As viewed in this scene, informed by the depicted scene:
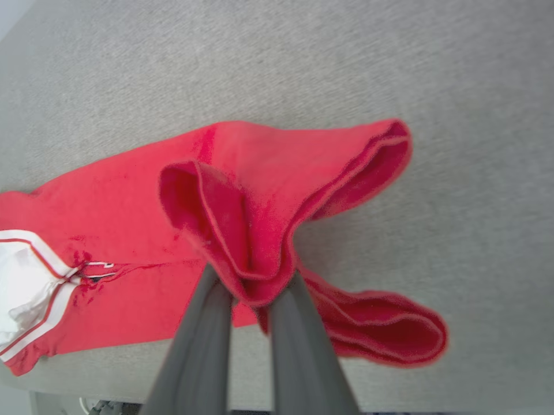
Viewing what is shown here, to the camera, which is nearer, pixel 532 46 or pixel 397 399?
pixel 532 46

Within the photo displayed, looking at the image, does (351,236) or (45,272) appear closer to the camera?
(351,236)

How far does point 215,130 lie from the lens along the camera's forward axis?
189 mm

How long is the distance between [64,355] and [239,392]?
21.1 centimetres

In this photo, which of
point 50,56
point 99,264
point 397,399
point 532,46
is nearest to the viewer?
point 532,46

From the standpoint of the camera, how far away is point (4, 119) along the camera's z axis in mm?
308

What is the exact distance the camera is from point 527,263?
0.477 ft

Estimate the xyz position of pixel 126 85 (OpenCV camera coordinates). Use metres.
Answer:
(-0.129, -0.105, 0.226)

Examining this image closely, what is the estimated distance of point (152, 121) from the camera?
0.704ft

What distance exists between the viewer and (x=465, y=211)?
0.15 metres

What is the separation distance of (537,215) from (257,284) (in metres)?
0.15

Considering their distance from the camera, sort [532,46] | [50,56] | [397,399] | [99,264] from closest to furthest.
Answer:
[532,46] → [397,399] → [99,264] → [50,56]

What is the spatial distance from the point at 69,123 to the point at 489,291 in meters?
0.35

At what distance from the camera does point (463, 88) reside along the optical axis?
0.15 meters

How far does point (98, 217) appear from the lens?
226mm

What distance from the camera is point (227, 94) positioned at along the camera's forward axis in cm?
19.3

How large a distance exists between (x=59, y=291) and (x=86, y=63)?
22.1cm

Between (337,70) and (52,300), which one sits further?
(52,300)

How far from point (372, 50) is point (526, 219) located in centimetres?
11.8

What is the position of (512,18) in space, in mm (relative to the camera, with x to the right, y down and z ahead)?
(118, -95, 146)

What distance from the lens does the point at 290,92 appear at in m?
0.18

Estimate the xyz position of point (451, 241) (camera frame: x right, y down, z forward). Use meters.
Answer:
(0.090, 0.017, 0.156)

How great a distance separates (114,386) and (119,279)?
114mm
